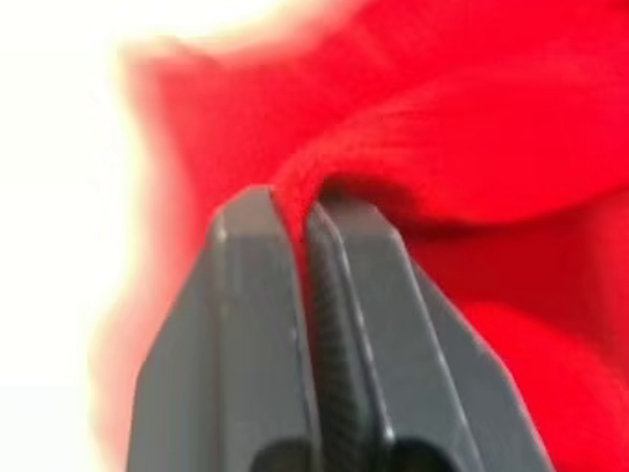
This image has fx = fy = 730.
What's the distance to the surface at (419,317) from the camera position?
7.0 cm

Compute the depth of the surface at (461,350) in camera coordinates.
7.0 cm

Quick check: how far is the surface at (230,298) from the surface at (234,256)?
0.6 cm

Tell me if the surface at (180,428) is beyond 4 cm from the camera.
yes

